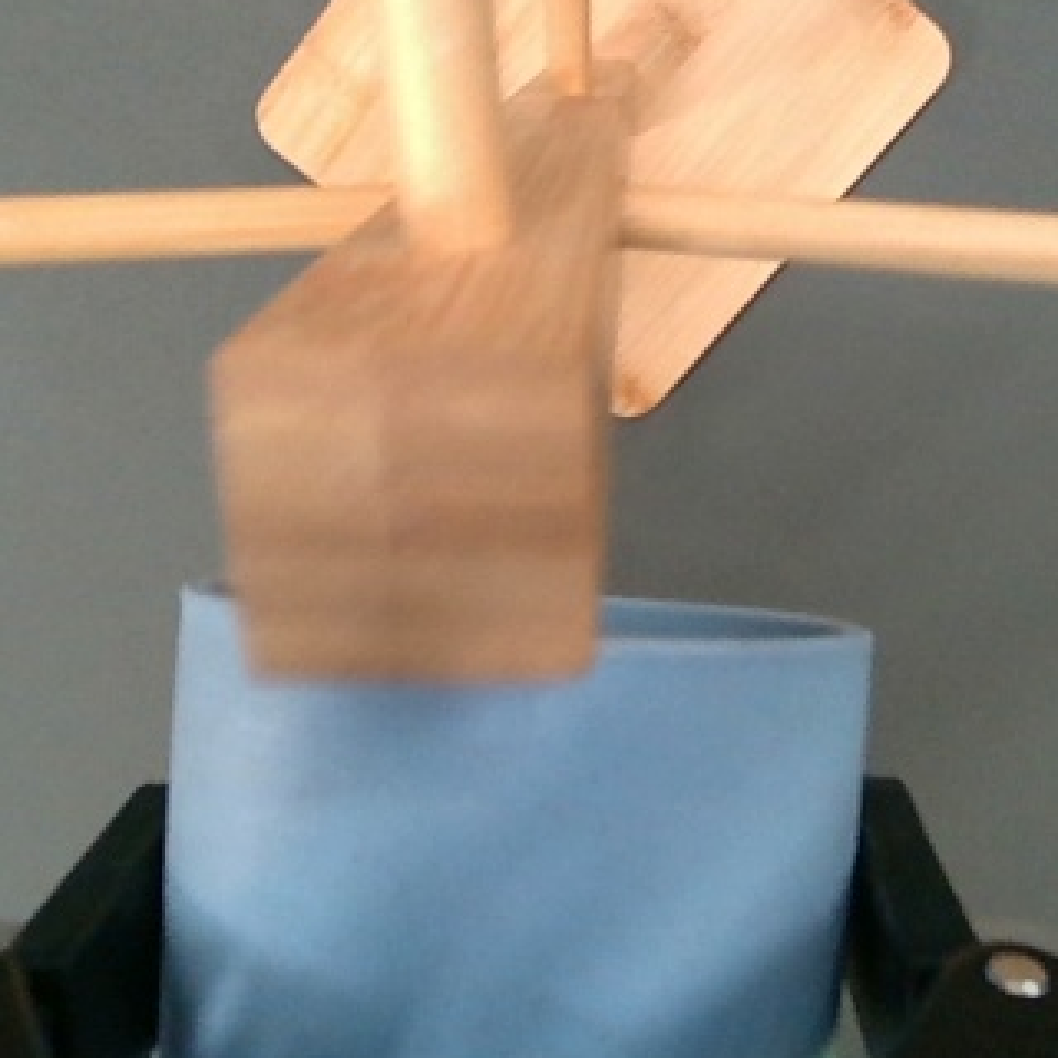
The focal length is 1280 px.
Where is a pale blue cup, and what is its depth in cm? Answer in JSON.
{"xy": [497, 930], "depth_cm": 10.9}
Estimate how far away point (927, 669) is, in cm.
46.6
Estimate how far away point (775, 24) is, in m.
0.395
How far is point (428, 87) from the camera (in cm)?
10.1
